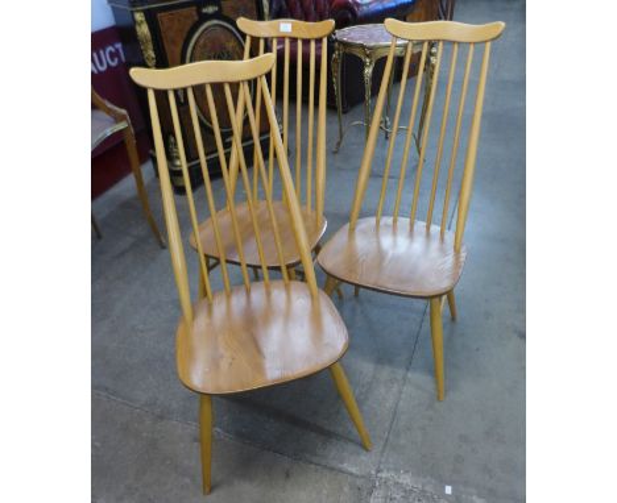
the light wood chair near (241, 311) distance to camera - 1.6 m.
the curved top rail near (202, 73) z distance from camera - 1.5 m.
measured distance the light wood chair near (241, 311) to the curved top rail near (202, 73) - 0.6 m.
range to the chair seat saddle shape near (259, 339) - 1.5 m.
sensor-to-point (516, 404) distance - 1.8 m.
point (442, 414) z distance from camera - 1.8 m.
range the chair seat saddle shape near (259, 339) to point (442, 414) - 0.6 m.
